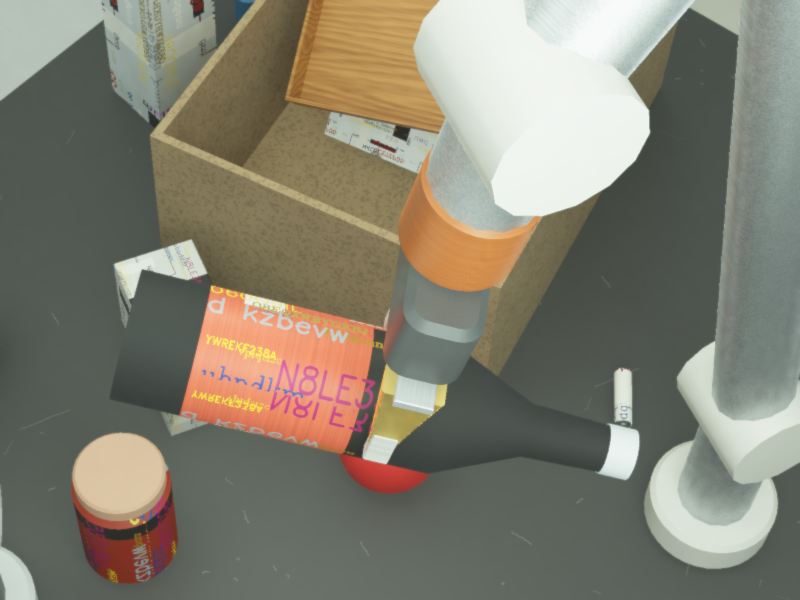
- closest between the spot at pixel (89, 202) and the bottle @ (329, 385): the bottle @ (329, 385)
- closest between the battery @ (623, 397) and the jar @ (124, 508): the jar
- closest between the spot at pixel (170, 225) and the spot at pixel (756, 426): the spot at pixel (756, 426)
